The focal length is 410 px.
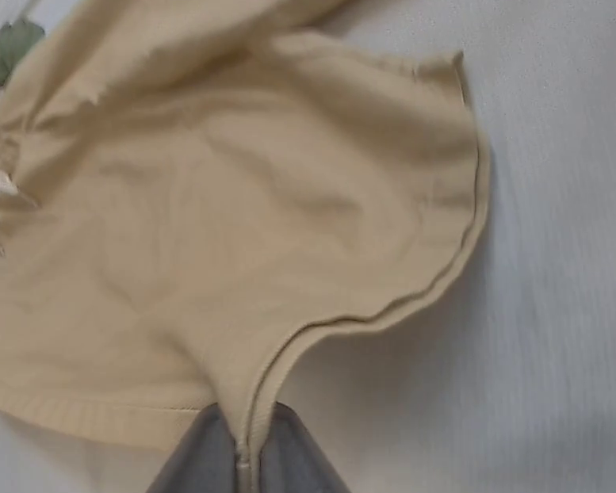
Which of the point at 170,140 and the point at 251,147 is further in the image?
the point at 170,140

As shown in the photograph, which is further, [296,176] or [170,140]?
[170,140]

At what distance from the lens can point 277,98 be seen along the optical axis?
21.0 cm

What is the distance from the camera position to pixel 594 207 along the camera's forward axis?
14.6 cm

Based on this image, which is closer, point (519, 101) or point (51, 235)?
point (519, 101)

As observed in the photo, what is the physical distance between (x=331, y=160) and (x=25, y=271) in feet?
0.86

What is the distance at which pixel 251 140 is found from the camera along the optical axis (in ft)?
0.69

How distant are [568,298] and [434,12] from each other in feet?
0.49

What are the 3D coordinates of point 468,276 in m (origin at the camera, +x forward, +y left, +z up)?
(0.165, -0.065, -0.013)

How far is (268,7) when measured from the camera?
20.5cm

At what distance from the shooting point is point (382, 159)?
18.0 cm

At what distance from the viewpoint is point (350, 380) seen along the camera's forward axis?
0.18 meters

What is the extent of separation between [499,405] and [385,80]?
141 mm

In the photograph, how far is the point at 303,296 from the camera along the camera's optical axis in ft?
0.53

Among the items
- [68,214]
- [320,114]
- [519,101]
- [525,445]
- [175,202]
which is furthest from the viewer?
[68,214]

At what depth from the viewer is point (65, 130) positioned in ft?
0.92

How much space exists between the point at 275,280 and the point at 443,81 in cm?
11.7

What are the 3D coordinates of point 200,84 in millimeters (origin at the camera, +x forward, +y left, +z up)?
(235, 66, 100)

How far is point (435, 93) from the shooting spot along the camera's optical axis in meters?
0.17

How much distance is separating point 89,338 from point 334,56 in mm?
212

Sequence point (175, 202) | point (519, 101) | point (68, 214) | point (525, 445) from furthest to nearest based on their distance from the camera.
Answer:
point (68, 214)
point (175, 202)
point (519, 101)
point (525, 445)

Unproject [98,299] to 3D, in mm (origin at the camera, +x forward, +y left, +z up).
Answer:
(242, 132, -36)
